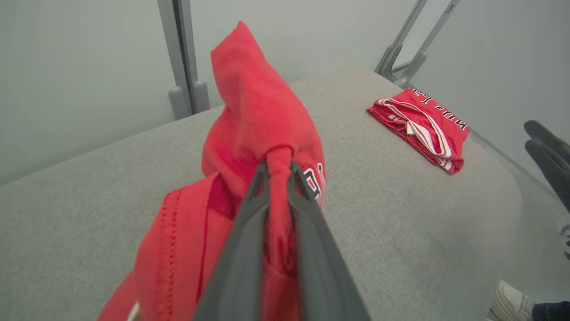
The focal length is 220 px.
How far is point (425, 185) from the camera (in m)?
0.36
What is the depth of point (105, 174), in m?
0.29
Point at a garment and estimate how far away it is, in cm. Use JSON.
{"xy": [410, 113], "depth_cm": 44.3}
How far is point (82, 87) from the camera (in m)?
0.45
